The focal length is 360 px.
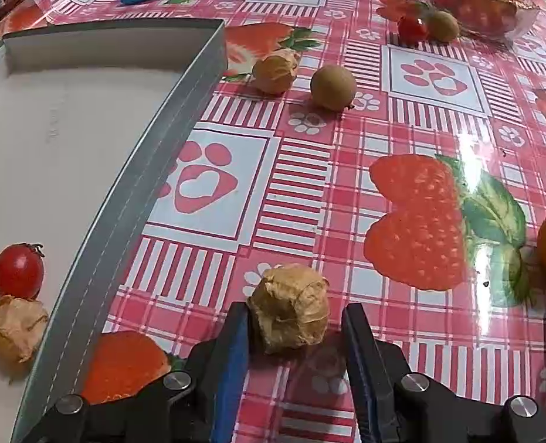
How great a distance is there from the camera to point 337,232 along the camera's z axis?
0.492ft

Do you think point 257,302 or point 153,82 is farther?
point 153,82

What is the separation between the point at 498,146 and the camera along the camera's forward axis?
0.595 ft

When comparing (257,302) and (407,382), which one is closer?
(407,382)

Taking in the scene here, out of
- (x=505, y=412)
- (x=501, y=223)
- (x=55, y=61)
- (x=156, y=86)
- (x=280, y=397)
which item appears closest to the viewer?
(x=505, y=412)

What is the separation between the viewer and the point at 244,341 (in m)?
0.108

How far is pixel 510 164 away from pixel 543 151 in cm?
4.1

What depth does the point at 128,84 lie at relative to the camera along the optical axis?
20.7cm

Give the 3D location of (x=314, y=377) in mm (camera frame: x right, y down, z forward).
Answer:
(14, 54, 117)

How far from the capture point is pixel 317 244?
14.7cm

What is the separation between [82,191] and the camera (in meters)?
0.161

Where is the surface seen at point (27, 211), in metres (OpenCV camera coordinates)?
(-0.126, -0.005, 0.155)

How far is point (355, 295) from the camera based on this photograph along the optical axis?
0.134m

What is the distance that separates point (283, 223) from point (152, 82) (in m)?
0.131

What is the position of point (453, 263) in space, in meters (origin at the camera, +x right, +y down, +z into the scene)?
(0.077, 0.018, 0.140)

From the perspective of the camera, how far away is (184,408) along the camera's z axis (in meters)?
0.073

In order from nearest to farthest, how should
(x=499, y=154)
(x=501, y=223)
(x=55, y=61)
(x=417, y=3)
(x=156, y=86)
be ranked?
(x=501, y=223) → (x=499, y=154) → (x=156, y=86) → (x=55, y=61) → (x=417, y=3)

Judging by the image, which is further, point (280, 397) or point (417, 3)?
point (417, 3)

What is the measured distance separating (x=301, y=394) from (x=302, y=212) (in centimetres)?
7.6

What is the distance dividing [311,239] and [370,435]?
90mm

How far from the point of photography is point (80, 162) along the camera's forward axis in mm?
172

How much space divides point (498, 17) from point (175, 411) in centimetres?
34.9

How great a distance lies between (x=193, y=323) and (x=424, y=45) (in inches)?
10.23
